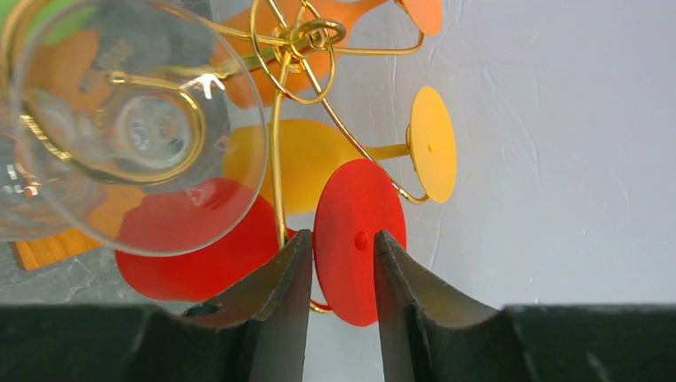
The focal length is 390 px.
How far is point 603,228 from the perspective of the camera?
333 mm

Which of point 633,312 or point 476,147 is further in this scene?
point 476,147

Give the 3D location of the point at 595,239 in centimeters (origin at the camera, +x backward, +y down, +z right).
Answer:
(-33.8, 4.4, 23.2)

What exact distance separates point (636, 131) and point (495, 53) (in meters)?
0.138

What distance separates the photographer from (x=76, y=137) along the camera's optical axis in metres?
0.093

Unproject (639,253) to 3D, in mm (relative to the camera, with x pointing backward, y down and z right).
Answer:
(-319, 54, 258)

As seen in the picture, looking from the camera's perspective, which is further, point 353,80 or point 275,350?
point 353,80

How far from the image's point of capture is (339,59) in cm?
47.2

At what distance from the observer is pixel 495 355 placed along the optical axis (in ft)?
0.116

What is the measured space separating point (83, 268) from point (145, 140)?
1.185ft

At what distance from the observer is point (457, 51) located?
0.387m

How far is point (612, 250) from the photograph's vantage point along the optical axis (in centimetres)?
33.1

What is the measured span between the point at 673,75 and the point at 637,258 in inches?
5.91

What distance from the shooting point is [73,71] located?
0.302ft

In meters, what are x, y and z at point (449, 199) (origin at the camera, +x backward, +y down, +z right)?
(-0.415, 0.009, 0.122)

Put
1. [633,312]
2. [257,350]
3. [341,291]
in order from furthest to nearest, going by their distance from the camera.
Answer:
[341,291] > [257,350] > [633,312]

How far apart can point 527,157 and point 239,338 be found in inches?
14.71

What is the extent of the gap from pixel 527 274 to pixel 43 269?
0.467 metres

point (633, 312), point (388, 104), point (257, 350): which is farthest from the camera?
point (388, 104)

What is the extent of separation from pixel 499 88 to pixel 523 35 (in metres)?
0.050

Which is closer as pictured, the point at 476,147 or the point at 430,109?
the point at 430,109

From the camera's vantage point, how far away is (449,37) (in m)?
0.389

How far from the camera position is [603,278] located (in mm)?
338
